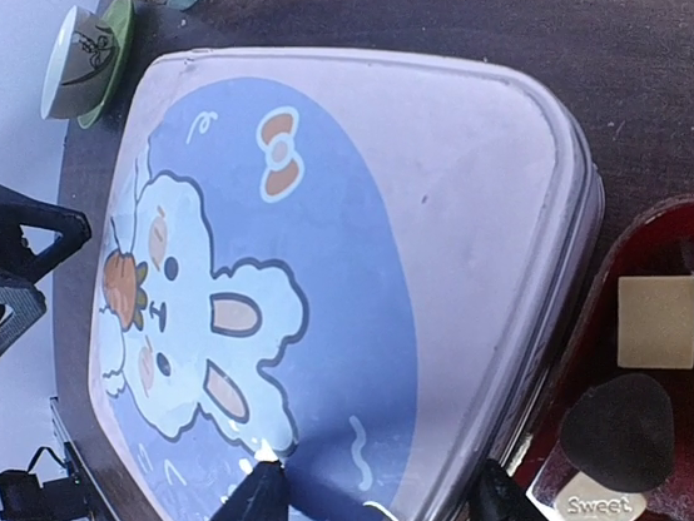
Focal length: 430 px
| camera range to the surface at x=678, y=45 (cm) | 8.9 |
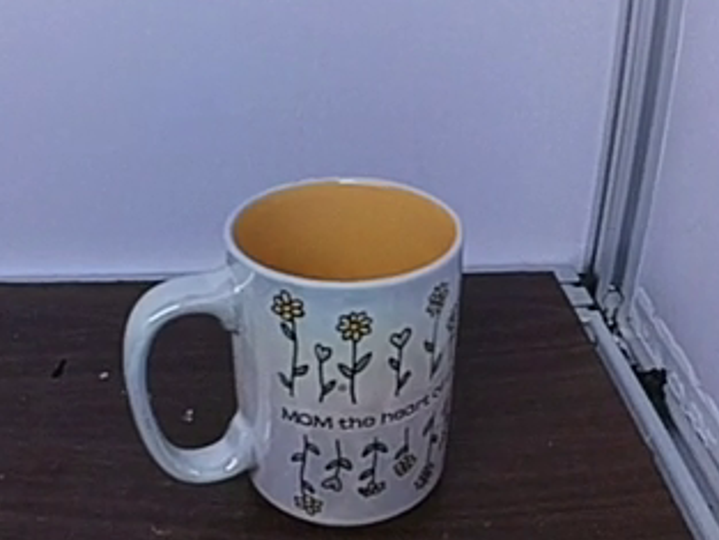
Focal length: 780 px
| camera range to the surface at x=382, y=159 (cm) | 48.5 |
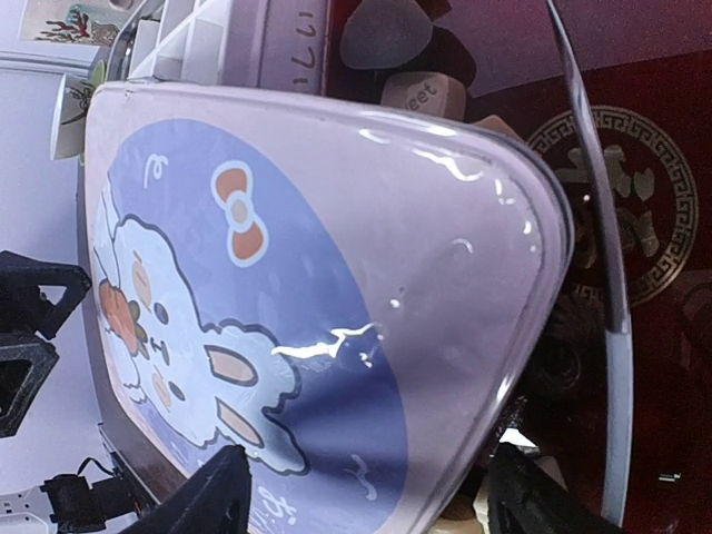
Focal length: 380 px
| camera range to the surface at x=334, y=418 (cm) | 8.1 |
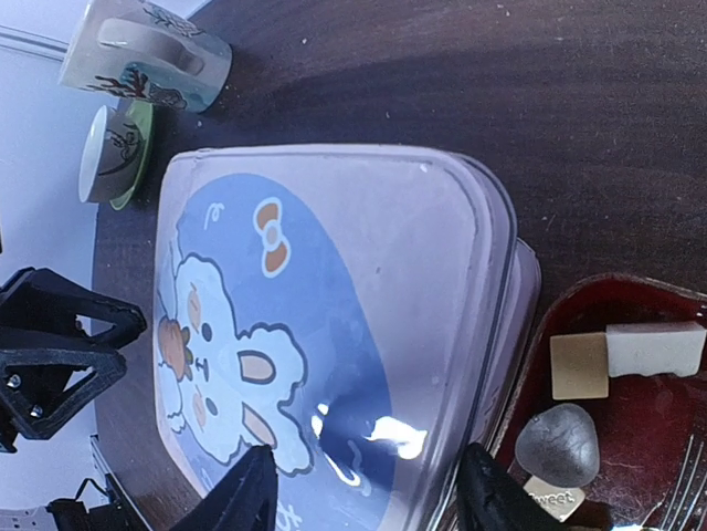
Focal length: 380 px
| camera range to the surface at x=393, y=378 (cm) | 8.4 |
